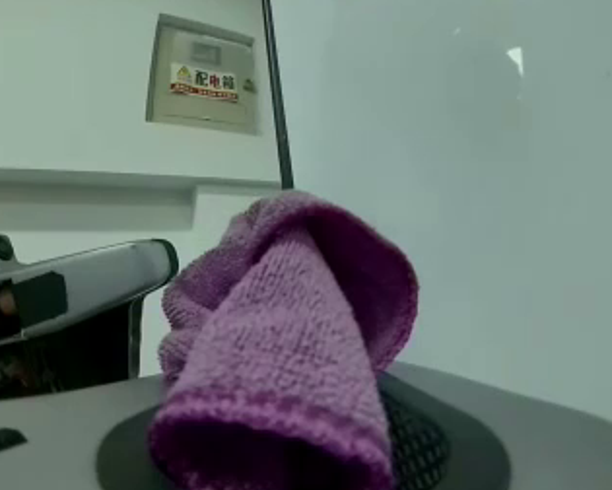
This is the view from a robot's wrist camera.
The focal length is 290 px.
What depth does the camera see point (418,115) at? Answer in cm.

22.5 cm

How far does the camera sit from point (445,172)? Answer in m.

0.213 m

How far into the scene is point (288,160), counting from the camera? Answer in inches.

13.7 in

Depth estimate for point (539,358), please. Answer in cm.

16.8 cm

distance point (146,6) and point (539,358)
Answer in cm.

158.0 cm

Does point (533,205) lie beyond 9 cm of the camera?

yes

